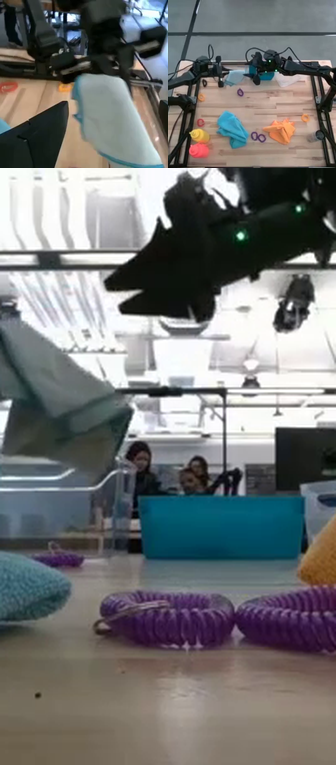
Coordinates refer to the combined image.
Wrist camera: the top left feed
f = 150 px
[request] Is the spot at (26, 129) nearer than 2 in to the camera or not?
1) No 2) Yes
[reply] 1
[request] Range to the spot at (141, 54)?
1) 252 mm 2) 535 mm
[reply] 1
